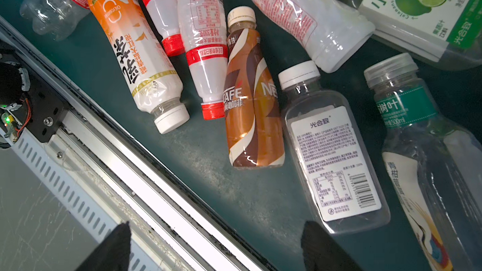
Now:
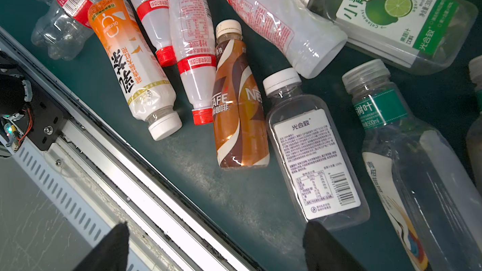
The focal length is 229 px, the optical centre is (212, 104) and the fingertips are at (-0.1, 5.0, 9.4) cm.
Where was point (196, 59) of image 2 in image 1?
[207, 50]
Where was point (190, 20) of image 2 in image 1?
[201, 6]
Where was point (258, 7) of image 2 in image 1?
out of view
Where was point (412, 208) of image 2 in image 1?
[438, 213]
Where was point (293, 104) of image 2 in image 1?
[312, 100]
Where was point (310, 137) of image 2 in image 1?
[330, 136]
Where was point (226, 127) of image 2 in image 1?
[239, 124]
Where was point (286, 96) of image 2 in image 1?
[304, 91]
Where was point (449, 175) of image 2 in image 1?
[476, 177]
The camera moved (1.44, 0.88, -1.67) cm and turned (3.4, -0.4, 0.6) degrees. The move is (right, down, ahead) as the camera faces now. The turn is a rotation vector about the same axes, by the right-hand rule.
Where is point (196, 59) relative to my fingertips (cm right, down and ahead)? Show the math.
Same point in image 1: (207, 50)
Lens distortion: small
Corrected for the turn = (207, 50) rotated by (-3.4, 0.4, -0.6) degrees = (208, 64)
Disparity in x = 208 - 196 = 12 px
Pixels from centre = 208 - 212 = -4 px
Depth = (focal length * move right - pixels from centre * move ahead) / disparity = (229 * 1.44 - (-4) * (-1.67)) / 12 = (329.76 - 6.68) / 12 = 323.08 / 12 = 26.9 cm
Right of the camera ~ -1.9 cm
Down from the camera ~ -5.0 cm
From the fingertips = (right, down, depth) - fingertips = (-1.9, -5.0, 26.9) - (-0.1, 5.0, 9.4) = (-1.8, -10.0, 17.5) cm
Between the fingers? no
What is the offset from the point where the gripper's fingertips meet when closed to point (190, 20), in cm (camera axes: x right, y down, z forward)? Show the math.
Same point in image 1: (201, 6)
Lens distortion: small
Corrected for the turn = (201, 6) rotated by (-3.4, 0.4, -0.6) degrees = (202, 22)
Disparity in x = 202 - 190 = 12 px
Pixels from centre = 202 - 212 = -10 px
Depth = (focal length * move right - pixels from centre * move ahead) / disparity = (229 * 1.44 - (-10) * (-1.67)) / 12 = (329.76 - 16.7) / 12 = 313.06 / 12 = 26.1 cm
Right of the camera ~ -2.5 cm
Down from the camera ~ -9.0 cm
From the fingertips = (right, down, depth) - fingertips = (-2.5, -9.0, 26.1) - (-0.1, 5.0, 9.4) = (-2.4, -14.0, 16.7) cm
Between the fingers? no
